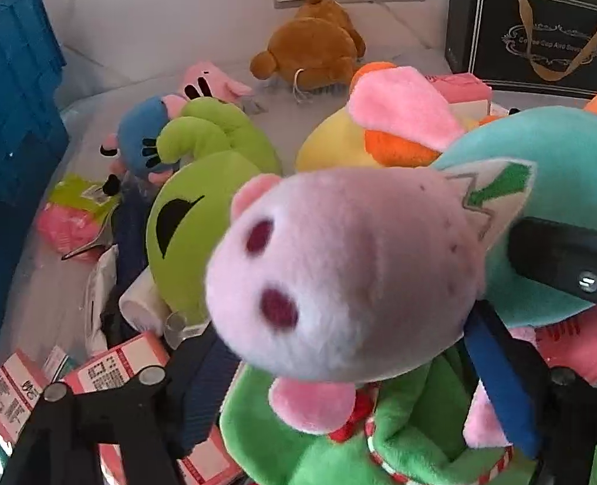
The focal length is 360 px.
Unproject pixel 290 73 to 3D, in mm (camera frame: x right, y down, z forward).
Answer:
(-15, -221, 437)

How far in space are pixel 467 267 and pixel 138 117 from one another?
40.9 centimetres

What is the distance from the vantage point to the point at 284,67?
435 millimetres

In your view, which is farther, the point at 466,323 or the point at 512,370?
the point at 466,323

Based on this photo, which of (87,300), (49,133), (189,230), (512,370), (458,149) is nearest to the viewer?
(512,370)

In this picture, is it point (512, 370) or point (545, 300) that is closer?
point (512, 370)

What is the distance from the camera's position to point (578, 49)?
344mm

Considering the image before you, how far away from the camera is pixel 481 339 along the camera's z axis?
0.292 ft

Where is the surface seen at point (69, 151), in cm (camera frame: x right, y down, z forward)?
(-41.8, -14.6, 53.7)

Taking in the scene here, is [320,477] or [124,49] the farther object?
[124,49]

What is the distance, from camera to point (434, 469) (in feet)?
0.386

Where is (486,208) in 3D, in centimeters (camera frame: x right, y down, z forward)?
(6.0, -1.0, 10.4)

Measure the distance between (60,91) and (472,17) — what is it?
0.853 m

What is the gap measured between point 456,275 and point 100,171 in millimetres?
531

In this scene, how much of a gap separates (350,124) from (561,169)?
131mm

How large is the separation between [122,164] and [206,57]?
0.314m

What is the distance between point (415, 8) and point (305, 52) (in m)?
0.236

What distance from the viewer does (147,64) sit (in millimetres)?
614

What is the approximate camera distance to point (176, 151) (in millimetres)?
265

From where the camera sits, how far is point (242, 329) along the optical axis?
80mm

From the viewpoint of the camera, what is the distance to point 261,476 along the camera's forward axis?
0.473 feet

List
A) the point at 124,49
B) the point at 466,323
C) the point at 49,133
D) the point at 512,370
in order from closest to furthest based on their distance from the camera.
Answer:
the point at 512,370, the point at 466,323, the point at 49,133, the point at 124,49

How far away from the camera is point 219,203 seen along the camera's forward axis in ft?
0.658
